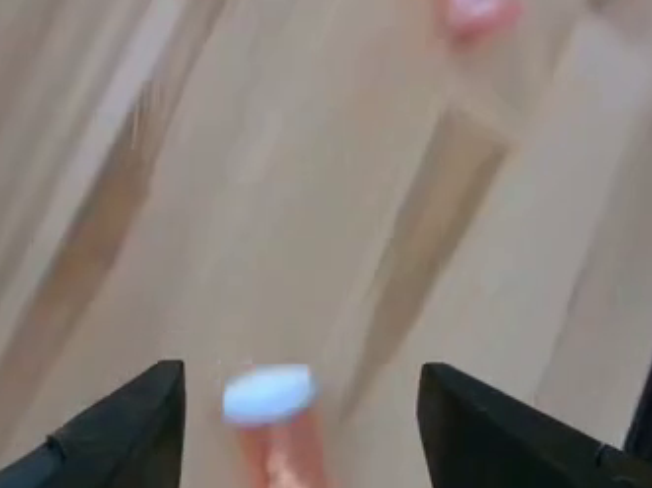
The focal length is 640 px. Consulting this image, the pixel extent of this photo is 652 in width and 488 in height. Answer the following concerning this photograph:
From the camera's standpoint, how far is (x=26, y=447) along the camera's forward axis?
16.8 cm

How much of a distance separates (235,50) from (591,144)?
0.490 feet

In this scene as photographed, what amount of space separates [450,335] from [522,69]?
0.104 m

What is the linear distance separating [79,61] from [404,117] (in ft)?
0.358

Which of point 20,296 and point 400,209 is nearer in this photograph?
point 20,296

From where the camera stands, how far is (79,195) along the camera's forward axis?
0.178 m

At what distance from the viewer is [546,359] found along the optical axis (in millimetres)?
253

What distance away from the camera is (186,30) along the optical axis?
19.4 cm

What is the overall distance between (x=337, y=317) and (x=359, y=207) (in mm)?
38

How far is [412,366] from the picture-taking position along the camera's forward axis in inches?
8.89

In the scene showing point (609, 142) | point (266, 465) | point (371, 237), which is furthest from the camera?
point (609, 142)

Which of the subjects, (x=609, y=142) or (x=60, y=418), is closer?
(x=60, y=418)

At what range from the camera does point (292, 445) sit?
0.197 metres

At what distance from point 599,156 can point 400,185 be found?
0.094 metres

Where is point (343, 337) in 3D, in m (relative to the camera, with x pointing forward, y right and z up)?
(0.214, 0.005, -0.031)

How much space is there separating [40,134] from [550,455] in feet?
0.510

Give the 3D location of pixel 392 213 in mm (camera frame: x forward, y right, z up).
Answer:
(224, 22, 10)

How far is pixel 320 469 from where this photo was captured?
0.671ft

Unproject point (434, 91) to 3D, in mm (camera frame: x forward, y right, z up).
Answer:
(234, 37, 53)

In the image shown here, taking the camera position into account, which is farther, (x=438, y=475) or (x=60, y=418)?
(x=60, y=418)

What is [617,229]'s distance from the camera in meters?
0.271

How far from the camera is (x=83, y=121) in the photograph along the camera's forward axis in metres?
0.179

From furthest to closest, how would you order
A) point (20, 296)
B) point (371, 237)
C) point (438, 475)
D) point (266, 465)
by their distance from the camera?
point (371, 237) → point (266, 465) → point (20, 296) → point (438, 475)
